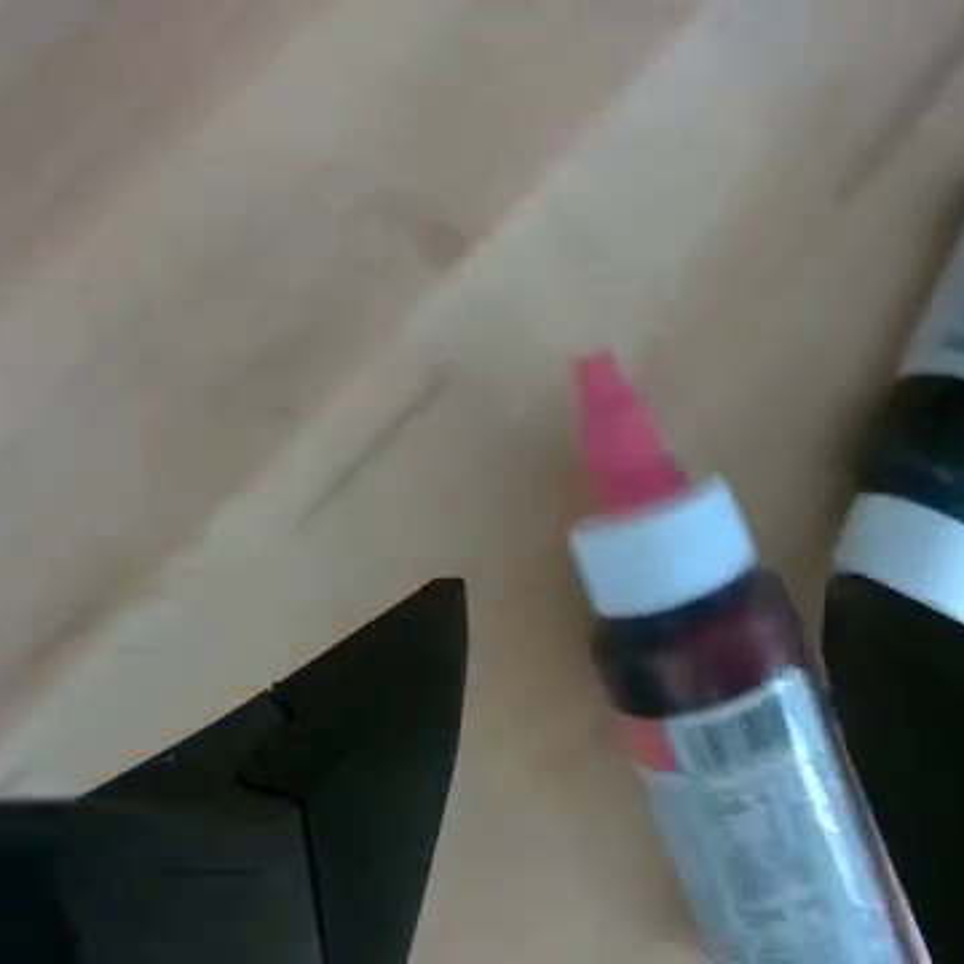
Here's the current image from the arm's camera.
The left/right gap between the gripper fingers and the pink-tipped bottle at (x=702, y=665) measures 0.7 cm to the right.
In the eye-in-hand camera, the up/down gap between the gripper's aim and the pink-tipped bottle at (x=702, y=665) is 1.6 cm down.
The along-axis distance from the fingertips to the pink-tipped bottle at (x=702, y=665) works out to 1.6 cm.
